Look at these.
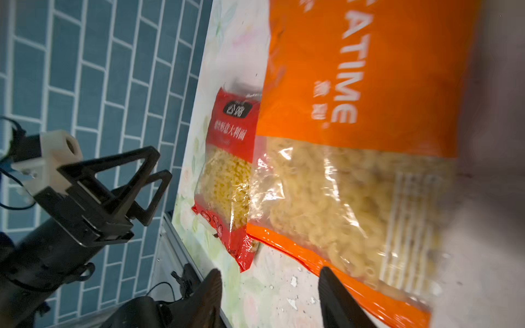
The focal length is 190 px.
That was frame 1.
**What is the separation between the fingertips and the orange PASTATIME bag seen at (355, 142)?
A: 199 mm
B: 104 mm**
B: 104 mm

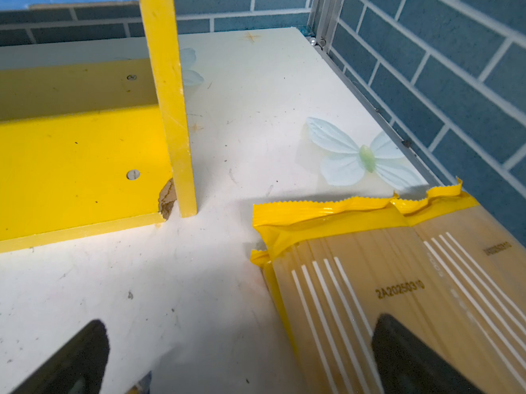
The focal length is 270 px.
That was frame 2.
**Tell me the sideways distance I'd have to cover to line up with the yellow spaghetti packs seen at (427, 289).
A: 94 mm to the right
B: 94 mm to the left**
A: 94 mm to the right

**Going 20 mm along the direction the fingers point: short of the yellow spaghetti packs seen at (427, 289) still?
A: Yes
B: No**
A: Yes

